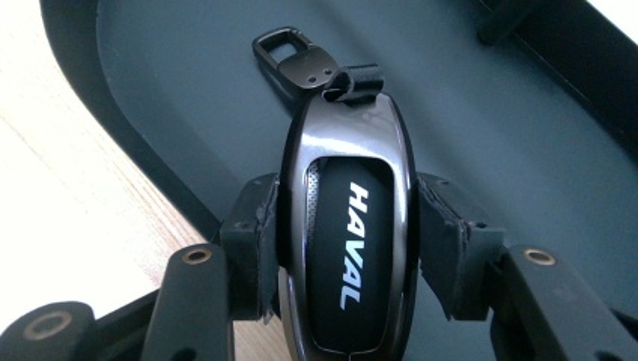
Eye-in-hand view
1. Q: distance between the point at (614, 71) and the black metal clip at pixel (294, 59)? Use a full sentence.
A straight line from the point at (614, 71) to the black metal clip at pixel (294, 59) would be 128 mm long.
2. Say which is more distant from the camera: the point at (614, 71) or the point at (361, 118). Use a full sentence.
As for the point at (614, 71) and the point at (361, 118), the farther away is the point at (614, 71).
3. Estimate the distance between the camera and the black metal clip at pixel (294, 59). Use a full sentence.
The black metal clip at pixel (294, 59) appears at a camera distance of 134 mm.
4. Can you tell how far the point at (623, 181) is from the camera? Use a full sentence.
From where the picture was taken, the point at (623, 181) is about 141 mm away.
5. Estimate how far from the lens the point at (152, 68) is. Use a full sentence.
Looking through the camera, the point at (152, 68) is about 140 mm away.
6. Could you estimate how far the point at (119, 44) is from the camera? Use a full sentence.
From the viewpoint of this photo, the point at (119, 44) is 141 mm away.
